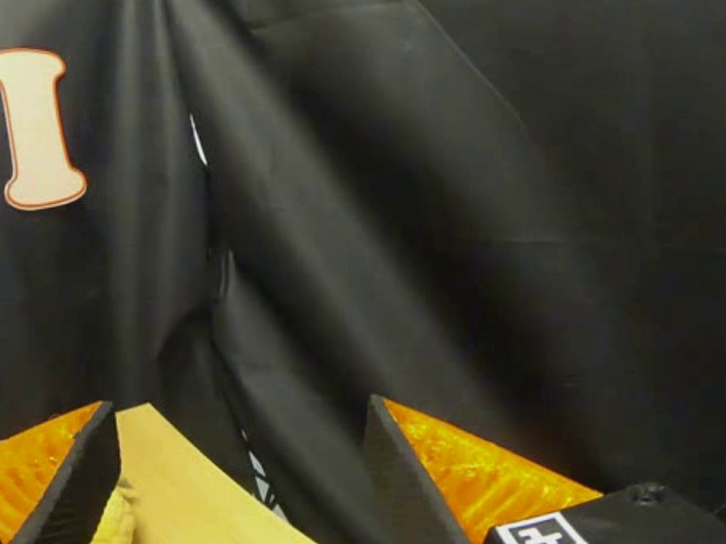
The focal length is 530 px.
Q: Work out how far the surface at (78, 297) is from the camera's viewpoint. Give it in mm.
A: about 759 mm
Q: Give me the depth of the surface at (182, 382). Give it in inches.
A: about 36.8 in
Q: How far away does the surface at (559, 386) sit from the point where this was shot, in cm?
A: about 63.0 cm
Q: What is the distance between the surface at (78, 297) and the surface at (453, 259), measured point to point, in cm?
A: about 60.9 cm
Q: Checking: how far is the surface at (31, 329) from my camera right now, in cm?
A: about 68.7 cm
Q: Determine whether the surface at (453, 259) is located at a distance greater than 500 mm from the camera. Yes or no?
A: yes
